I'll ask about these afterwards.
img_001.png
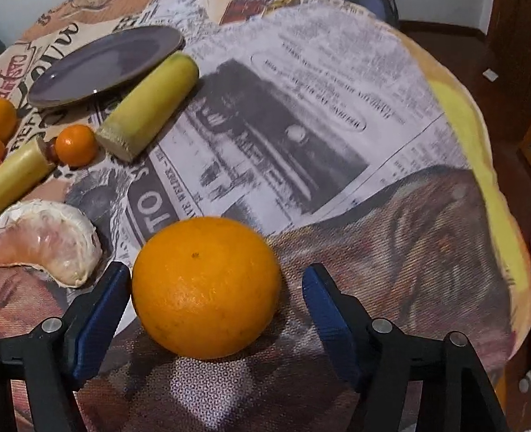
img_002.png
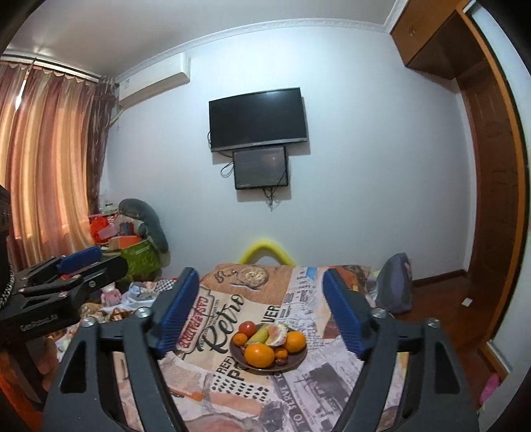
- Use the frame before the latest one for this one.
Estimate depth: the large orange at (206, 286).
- Looks like 8.6 centimetres.
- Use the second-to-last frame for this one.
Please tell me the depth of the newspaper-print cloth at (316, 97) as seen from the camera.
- Looks like 19.8 centimetres.
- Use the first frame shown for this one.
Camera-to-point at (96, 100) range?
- I'd say 22.6 centimetres.
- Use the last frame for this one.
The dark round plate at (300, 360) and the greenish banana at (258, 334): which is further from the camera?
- The greenish banana is farther.
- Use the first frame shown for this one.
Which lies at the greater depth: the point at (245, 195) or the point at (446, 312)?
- The point at (245, 195) is the more distant one.
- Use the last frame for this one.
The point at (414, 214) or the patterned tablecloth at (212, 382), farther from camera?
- Looks like the point at (414, 214).
